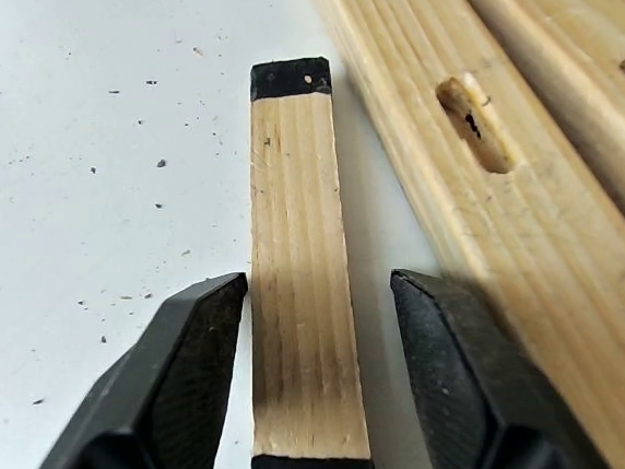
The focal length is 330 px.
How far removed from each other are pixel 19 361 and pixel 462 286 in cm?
13.7

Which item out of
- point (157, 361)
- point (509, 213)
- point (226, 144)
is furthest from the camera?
point (226, 144)

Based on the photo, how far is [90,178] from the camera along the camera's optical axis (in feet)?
0.416

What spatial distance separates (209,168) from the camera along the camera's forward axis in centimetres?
12.7

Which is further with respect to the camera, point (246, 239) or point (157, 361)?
point (246, 239)

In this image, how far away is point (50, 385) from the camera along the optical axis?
9.7cm

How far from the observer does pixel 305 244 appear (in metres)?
0.096

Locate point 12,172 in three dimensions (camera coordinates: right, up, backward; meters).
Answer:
(-0.117, 0.024, -0.130)

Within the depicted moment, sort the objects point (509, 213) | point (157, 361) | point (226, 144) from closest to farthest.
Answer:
point (157, 361) < point (509, 213) < point (226, 144)

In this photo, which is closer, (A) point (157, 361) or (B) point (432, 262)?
(A) point (157, 361)

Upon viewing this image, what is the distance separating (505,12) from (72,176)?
0.166 m

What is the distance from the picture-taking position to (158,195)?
12.3 cm

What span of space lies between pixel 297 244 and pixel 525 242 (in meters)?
0.058

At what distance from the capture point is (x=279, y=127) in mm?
112

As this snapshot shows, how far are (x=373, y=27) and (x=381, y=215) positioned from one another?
2.55 inches

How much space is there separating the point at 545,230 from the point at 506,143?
0.089 feet

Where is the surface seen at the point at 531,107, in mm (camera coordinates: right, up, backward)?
(62, 36, -98)

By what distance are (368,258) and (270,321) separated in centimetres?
4.1

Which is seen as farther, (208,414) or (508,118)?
(508,118)

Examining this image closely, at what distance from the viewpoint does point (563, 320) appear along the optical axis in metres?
0.075

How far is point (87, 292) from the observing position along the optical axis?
109 millimetres

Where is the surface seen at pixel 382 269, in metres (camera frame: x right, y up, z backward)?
(0.023, -0.012, -0.108)

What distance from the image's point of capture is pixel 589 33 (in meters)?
0.106
